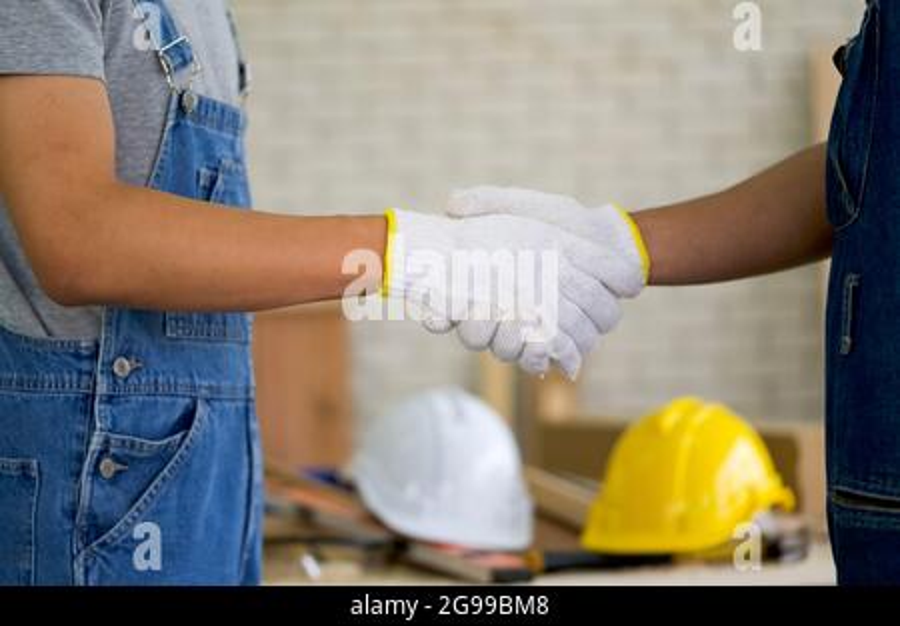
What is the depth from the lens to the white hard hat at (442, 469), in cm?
290.8
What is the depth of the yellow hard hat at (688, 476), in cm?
271.2
